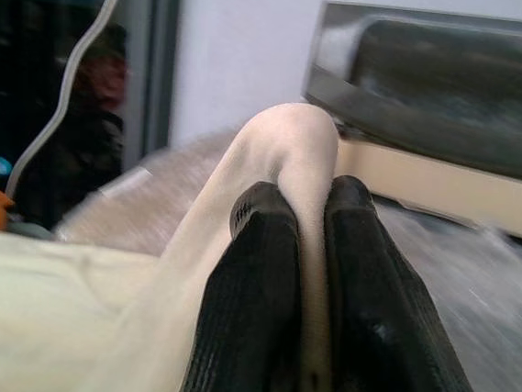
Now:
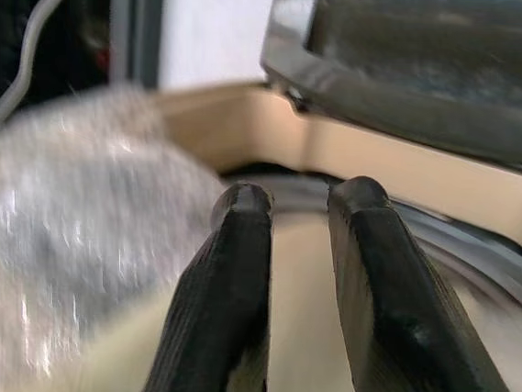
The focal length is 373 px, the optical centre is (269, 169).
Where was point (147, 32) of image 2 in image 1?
[163, 60]
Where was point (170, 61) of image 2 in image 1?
[184, 88]
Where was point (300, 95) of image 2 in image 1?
[342, 123]
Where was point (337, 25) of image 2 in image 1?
[375, 61]
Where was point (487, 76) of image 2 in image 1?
[510, 106]
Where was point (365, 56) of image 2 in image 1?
[401, 88]
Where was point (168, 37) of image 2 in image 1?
[182, 64]
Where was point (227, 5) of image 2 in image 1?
[247, 35]
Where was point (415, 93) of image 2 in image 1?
[448, 120]
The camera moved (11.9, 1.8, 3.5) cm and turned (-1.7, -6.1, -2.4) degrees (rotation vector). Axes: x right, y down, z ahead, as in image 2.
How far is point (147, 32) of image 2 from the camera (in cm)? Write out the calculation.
Match in image 1: (163, 60)
Lens distortion: small
Without the rotation = (163, 60) rotated by (1.7, 6.1, 2.4) degrees = (209, 47)
Shift in x = 209 - 147 = 62 px
Pixels from centre = 209 - 269 = -60 px
Depth = (focal length * move right - pixels from centre * move ahead) / shift = (373 * 11.9 - (-60) * 3.5) / 62 = (4438.7 - (-210)) / 62 = 4648.7 / 62 = 75.0 cm
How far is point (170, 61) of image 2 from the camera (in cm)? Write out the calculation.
Match in image 1: (184, 88)
Lens distortion: small
Without the rotation = (184, 88) rotated by (1.7, 6.1, 2.4) degrees = (228, 75)
Shift in x = 228 - 170 = 58 px
Pixels from centre = 228 - 269 = -41 px
Depth = (focal length * move right - pixels from centre * move ahead) / shift = (373 * 11.9 - (-41) * 3.5) / 58 = (4438.7 - (-143.5)) / 58 = 4582.2 / 58 = 79.0 cm
